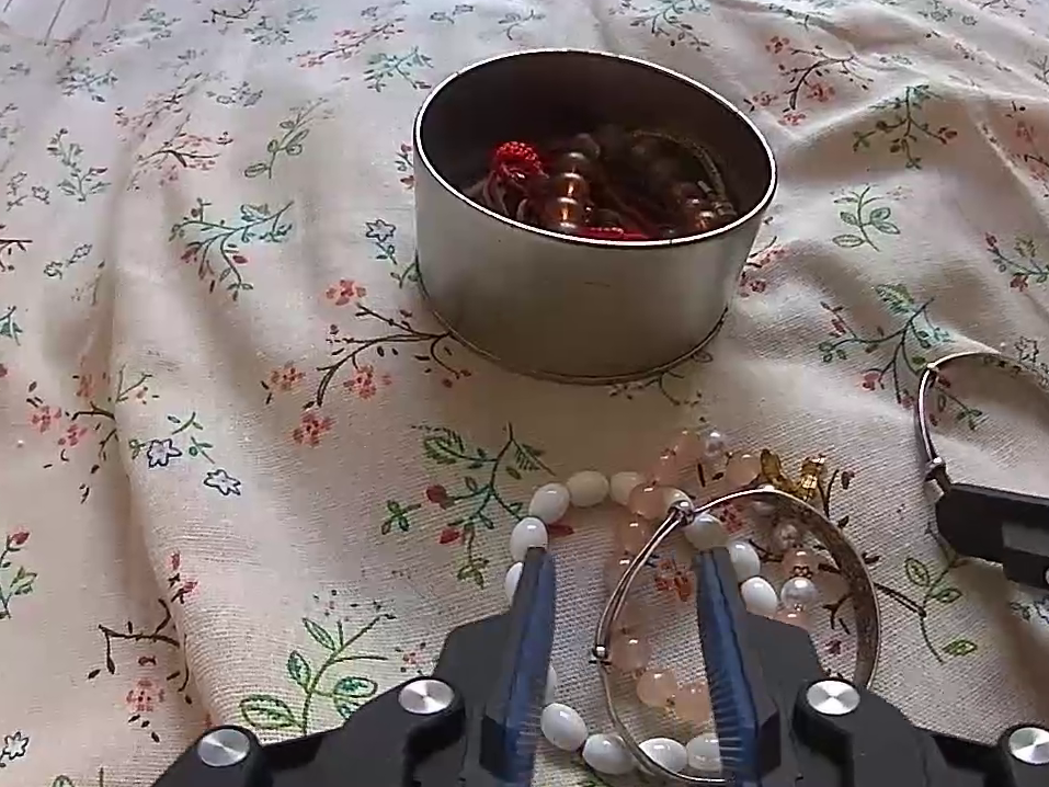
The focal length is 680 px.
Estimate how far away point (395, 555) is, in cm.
14.1
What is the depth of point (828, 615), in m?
0.138
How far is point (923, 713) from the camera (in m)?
0.121
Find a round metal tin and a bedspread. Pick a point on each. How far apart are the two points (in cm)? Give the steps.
Round metal tin: pixel (579, 310), depth ≈ 16.0 cm
Bedspread: pixel (75, 342), depth ≈ 18.2 cm
Gap across the image ≈ 18.3 cm
Depth gap = 18.2 - 16.0 = 2.2 cm
Distance = √(gap across the image² + depth gap²) = √(18.3² + 2.2²) = 18.4 cm
